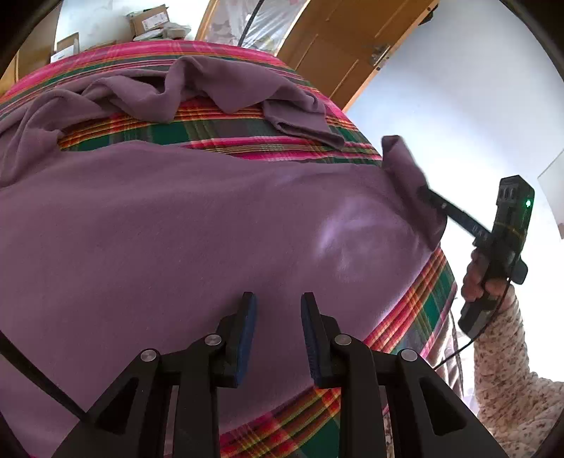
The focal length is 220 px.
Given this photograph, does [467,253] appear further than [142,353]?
Yes

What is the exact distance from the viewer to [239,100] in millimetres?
205

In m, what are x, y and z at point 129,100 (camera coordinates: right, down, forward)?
(-0.141, -0.133, 0.133)

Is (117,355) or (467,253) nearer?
(117,355)

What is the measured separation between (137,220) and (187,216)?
0.03 m

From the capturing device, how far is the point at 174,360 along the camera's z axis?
6.9cm

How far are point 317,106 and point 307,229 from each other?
0.23m

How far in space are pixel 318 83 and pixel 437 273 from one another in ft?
4.85

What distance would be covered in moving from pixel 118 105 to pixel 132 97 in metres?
0.03

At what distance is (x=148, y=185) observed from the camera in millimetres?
125

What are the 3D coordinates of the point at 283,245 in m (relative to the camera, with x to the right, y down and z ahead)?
(0.002, 0.002, 0.152)

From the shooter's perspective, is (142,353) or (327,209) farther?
(327,209)

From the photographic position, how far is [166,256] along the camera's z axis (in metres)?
0.11

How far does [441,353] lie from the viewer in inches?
7.61

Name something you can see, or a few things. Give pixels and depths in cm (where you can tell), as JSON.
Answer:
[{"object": "floral sleeve", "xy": [510, 380]}, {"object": "plaid bedcover", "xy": [219, 130], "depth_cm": 19.8}]

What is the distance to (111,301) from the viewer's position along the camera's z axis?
8.9 cm

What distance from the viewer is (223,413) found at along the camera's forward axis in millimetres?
88

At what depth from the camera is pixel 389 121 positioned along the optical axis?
1.16 metres
